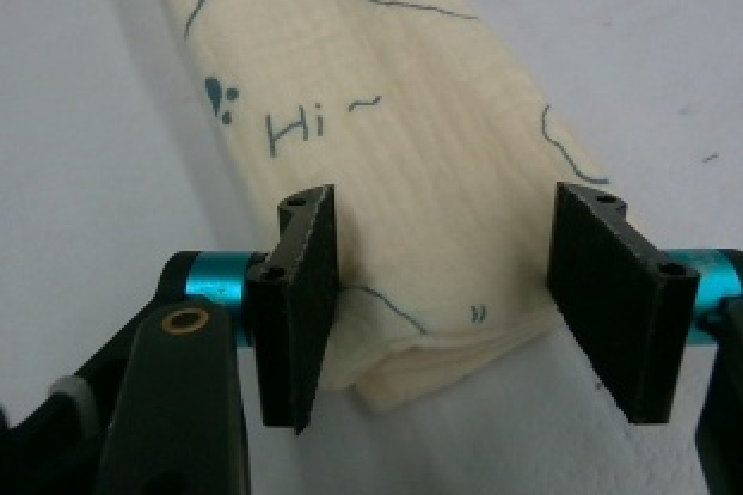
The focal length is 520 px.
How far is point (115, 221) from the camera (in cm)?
12.4
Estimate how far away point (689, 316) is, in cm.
6.5
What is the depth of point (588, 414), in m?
0.100
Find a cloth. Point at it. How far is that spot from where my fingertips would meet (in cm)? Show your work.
Where the fingertips would meet: at (432, 237), depth ≈ 11.2 cm
Cloth: at (371, 96), depth ≈ 11.3 cm
Ahead = object depth - fingertip depth = 11.3 - 11.2 = 0.1 cm
Right of the fingertips ≈ -1.3 cm
Down from the fingertips ≈ -3.0 cm
Straight-line distance = √(ahead² + right² + down²) = √(0.1² + (-1.3)² + (-3.0)²) = 3.3 cm
